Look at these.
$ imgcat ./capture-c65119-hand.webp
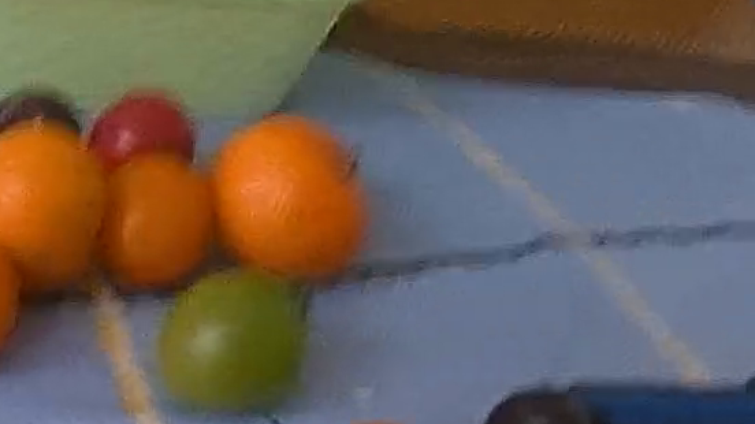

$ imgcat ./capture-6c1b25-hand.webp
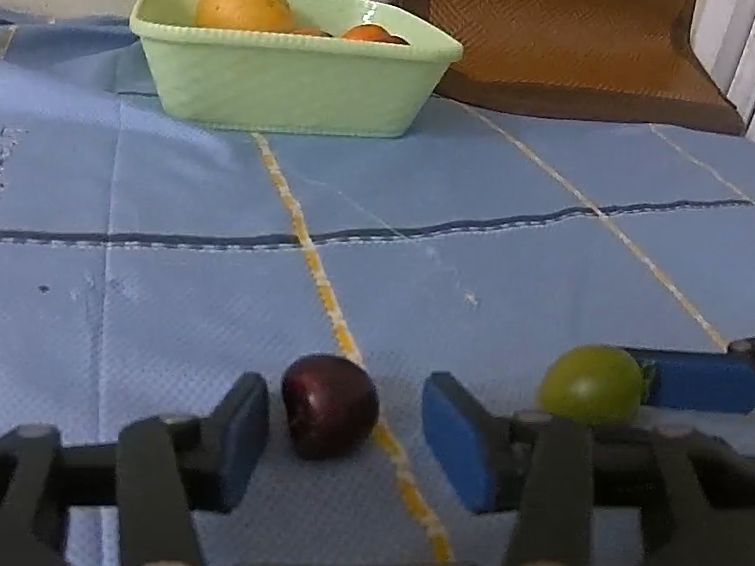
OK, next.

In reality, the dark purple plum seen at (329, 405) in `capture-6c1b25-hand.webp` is 2.3cm wide.
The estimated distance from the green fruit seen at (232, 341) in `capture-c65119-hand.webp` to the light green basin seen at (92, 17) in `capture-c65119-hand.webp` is 13.4cm.
